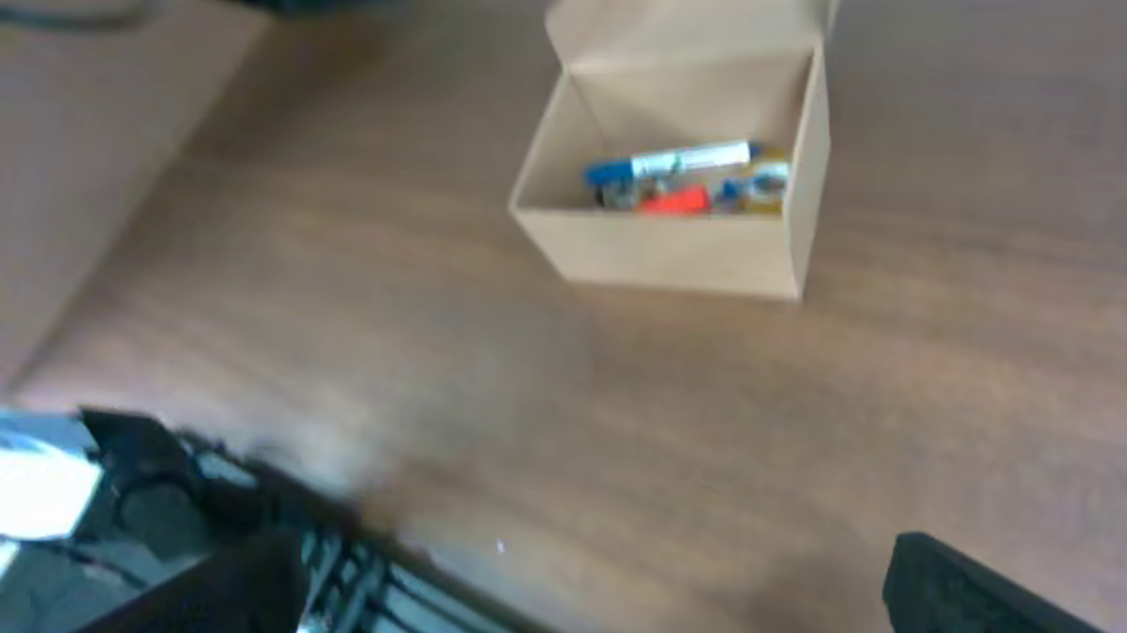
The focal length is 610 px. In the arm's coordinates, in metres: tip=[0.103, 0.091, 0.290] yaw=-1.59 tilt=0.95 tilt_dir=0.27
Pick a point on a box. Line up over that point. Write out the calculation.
Box: at (692, 70)
Spot straight below the gripper: (791, 616)
Offset right in the image ≈ -0.016 m
Offset up in the image ≈ 0.356 m
Image right, in the arm's axes = (cos(yaw), sin(yaw)) = (cos(-1.59), sin(-1.59)) = (-0.019, -1.000)
Image up, in the arm's axes = (-sin(yaw), cos(yaw)) = (1.000, -0.019)
Move = offset right × image right + offset up × image up = -0.016 × (-0.019, -1.000) + 0.356 × (1.000, -0.019) = (0.356, 0.009) m
Goal = tip + move = (0.103, 0.091) + (0.356, 0.009) = (0.459, 0.100) m
Length of the move = √(0.356² + 0.009²) = 0.356 m
Lined up before moving (within 0.02 m)? 0.356 ≥ 0.02, so no
